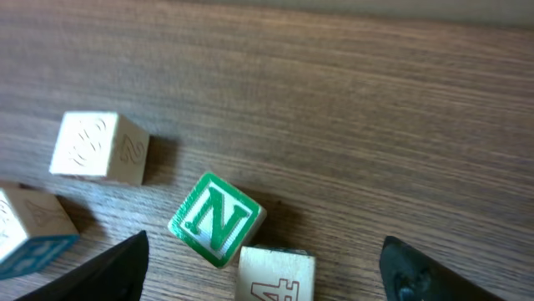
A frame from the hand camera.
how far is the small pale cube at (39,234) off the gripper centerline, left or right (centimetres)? left 10.2 centimetres
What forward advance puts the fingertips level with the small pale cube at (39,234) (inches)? 0.9 inches
